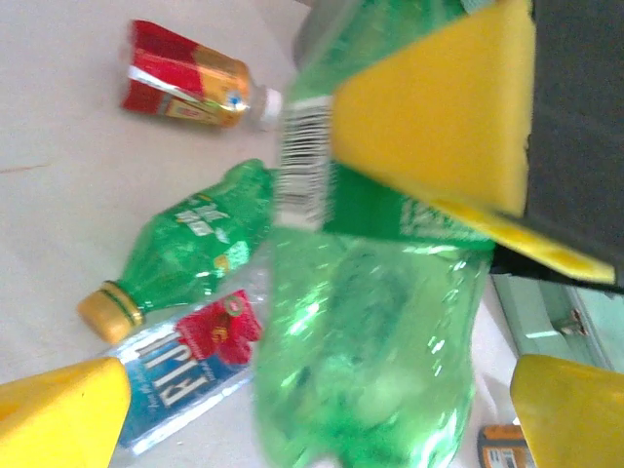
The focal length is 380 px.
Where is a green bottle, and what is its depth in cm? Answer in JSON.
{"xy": [200, 239], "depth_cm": 22.7}
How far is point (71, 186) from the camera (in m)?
0.26
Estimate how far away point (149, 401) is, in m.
0.18
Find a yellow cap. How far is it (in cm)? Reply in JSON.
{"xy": [107, 309], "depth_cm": 20.0}
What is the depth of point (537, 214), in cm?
5.6
